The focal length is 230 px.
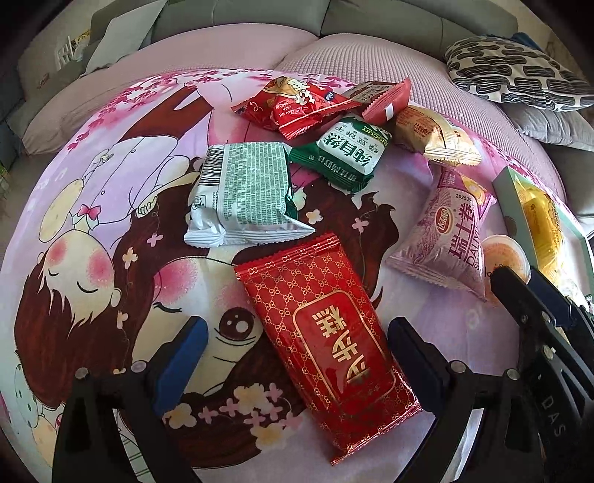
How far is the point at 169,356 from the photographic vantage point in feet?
0.24

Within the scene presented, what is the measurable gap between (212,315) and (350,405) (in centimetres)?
8.2

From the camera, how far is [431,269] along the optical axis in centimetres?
10.9

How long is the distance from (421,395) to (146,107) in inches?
13.13

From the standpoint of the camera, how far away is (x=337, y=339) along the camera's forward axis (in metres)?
0.10

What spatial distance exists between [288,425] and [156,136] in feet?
0.75

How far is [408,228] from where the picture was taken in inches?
5.41

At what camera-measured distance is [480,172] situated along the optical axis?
0.571 ft

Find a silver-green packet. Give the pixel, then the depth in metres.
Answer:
(245, 192), 0.110 metres

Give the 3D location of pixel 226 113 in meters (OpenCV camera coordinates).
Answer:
(-0.062, -0.127, 0.167)

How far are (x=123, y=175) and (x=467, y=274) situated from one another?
0.789ft

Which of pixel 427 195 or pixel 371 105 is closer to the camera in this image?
pixel 371 105

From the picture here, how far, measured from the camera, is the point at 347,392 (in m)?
0.09

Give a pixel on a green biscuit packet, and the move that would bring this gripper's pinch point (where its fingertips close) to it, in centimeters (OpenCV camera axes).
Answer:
[345,156], offset (3.1, -9.6, -0.1)

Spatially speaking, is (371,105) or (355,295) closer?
(355,295)

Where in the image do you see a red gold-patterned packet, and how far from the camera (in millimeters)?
(323, 324), 102 millimeters

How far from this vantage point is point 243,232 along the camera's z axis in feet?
0.39

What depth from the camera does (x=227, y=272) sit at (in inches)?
4.75

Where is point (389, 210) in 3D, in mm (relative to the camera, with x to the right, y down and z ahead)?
(63, -30, 142)

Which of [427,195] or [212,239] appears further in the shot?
[427,195]
